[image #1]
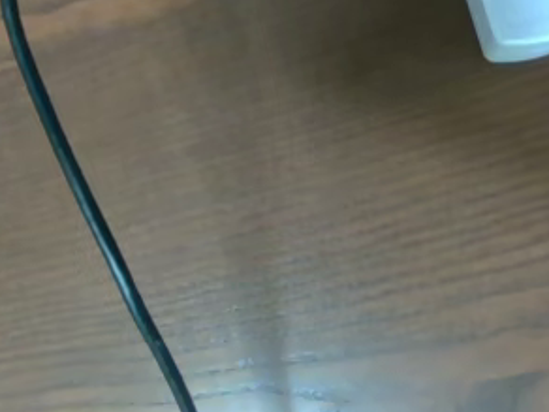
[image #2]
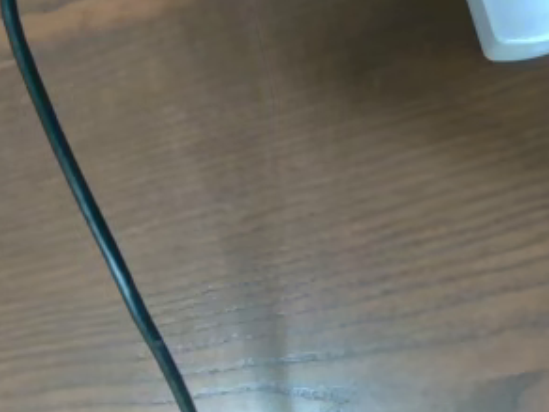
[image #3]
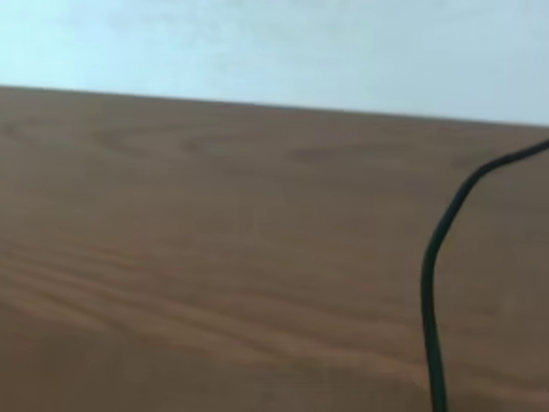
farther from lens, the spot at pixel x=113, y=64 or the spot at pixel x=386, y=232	spot at pixel x=113, y=64
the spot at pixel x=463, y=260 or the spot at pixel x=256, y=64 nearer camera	spot at pixel x=463, y=260
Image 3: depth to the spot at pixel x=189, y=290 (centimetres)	38.6
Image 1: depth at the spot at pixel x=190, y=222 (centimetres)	26.3
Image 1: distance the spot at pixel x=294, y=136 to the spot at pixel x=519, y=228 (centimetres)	9.6
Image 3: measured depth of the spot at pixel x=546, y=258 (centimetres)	40.3
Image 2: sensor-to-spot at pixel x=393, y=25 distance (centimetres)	25.3
